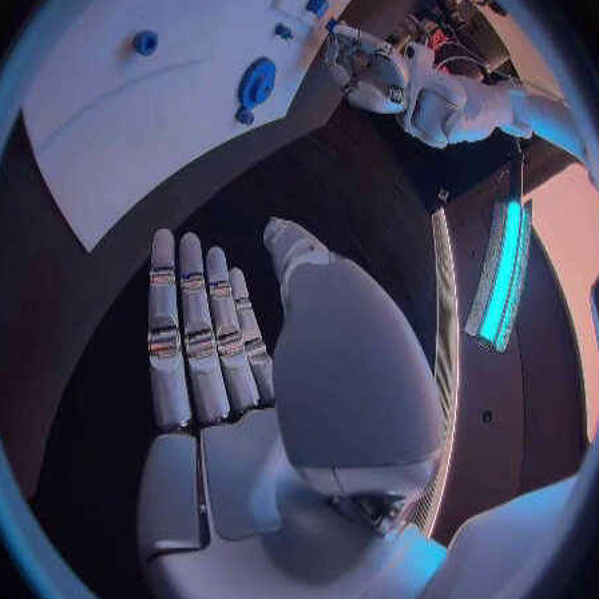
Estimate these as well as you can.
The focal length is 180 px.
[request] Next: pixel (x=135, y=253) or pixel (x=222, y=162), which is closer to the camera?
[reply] pixel (x=135, y=253)
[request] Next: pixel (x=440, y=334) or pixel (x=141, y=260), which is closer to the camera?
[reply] pixel (x=141, y=260)
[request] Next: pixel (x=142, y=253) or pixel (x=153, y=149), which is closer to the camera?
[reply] pixel (x=153, y=149)
